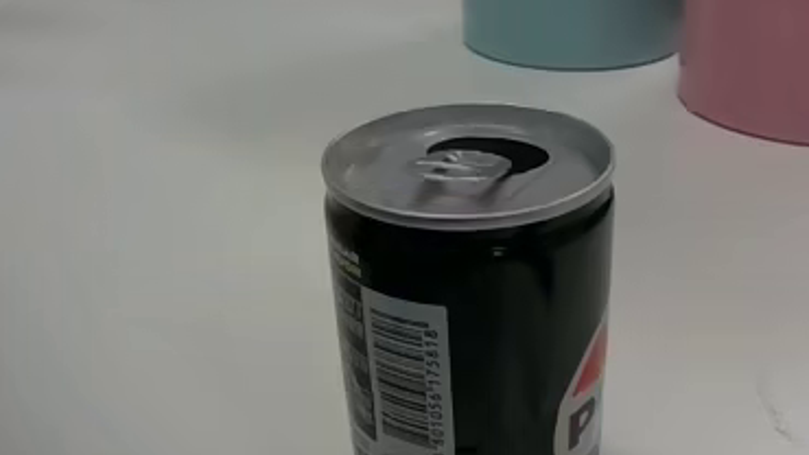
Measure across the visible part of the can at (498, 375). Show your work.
Physical size: about 5.0 cm
Endpoints: (343, 383), (605, 370)
Apparent size = sqrt((605 - 343)^2 + (383 - 370)^2) = 262 px
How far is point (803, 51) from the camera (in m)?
0.40
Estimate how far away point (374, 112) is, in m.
0.47
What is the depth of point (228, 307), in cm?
30.1
